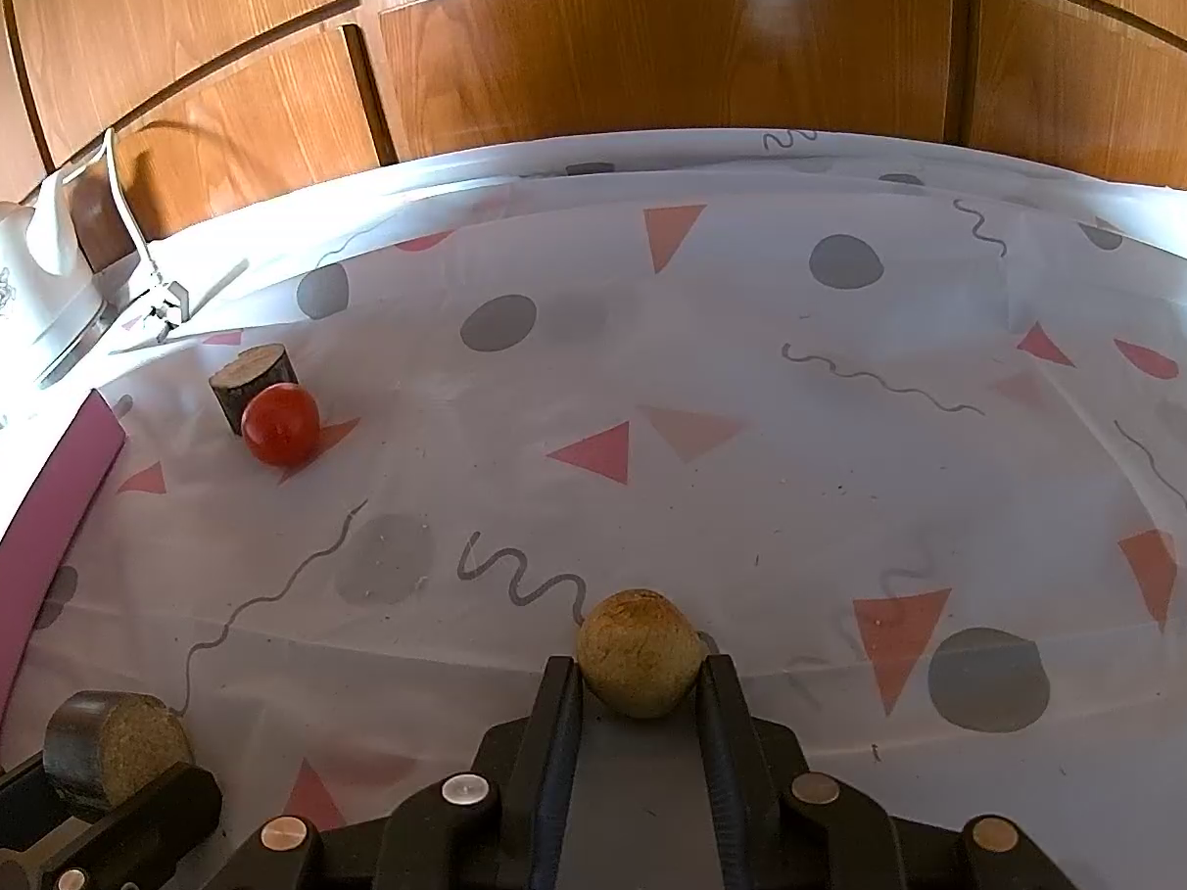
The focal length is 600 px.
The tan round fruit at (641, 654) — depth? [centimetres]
11.1cm
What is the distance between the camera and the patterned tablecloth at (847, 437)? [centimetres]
16.8cm
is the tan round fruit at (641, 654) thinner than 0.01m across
no
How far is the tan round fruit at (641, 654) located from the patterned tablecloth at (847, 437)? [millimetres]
97mm
